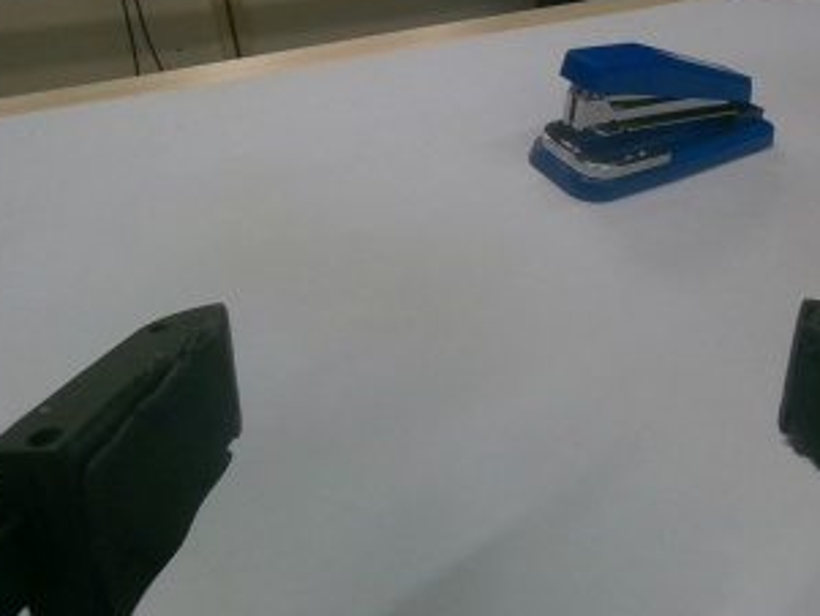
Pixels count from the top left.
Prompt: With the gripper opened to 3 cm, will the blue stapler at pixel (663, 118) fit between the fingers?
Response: Nope

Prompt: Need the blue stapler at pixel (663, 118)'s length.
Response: Around 11.1 cm

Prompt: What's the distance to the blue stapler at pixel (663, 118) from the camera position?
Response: Around 29.0 cm

